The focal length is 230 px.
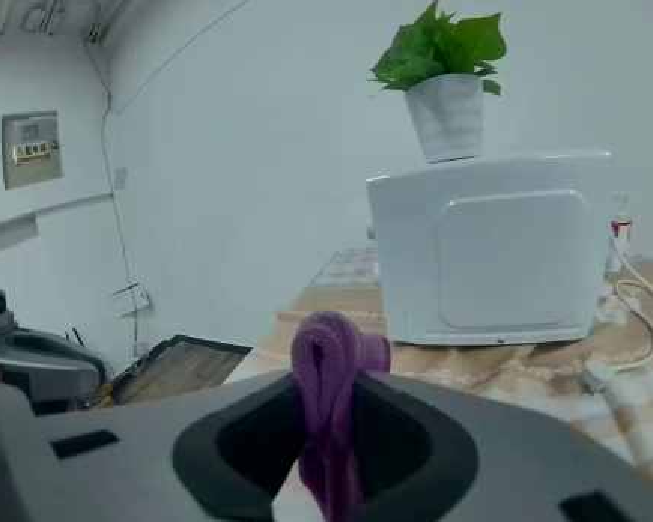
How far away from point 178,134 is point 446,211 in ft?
5.108

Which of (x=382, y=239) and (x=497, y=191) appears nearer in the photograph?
(x=497, y=191)

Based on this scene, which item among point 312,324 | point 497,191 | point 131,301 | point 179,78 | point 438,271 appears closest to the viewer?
point 312,324

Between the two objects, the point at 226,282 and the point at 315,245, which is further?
the point at 226,282

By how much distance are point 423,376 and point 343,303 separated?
267 millimetres

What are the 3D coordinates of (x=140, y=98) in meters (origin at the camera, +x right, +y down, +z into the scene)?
(-1.335, -1.164, 1.141)

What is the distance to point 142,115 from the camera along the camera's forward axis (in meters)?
1.183

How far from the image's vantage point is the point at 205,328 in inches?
65.74

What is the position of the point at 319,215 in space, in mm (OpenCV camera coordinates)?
(-32, -211, 1046)

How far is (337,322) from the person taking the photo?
97mm

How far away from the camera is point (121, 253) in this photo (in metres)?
1.500

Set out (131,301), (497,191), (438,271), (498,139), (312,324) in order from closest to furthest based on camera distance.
(312,324)
(497,191)
(438,271)
(498,139)
(131,301)

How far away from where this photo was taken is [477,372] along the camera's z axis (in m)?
0.241

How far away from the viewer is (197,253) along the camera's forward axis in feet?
4.601

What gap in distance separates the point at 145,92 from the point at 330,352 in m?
2.042

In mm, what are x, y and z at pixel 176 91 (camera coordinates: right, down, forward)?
(-915, -1036, 1040)

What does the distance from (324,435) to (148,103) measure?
1.997 metres

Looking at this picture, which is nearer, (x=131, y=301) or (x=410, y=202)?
(x=410, y=202)

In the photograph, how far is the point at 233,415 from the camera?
0.061 metres

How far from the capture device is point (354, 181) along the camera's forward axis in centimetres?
93.9

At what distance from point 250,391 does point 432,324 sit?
275 millimetres

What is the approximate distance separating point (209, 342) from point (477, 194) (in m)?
2.015

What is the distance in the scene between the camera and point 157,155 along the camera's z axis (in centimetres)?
125.1
